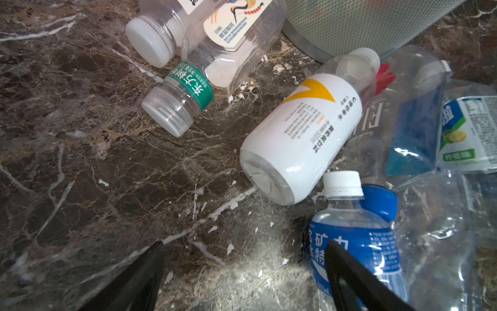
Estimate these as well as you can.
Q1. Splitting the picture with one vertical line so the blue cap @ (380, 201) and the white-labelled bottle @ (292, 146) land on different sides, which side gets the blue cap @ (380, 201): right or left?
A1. right

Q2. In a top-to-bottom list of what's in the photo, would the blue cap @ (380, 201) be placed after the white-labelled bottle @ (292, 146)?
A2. yes

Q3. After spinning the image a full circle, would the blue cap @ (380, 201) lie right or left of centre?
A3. right

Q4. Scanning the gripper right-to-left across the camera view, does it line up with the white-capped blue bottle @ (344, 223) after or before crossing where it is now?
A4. before

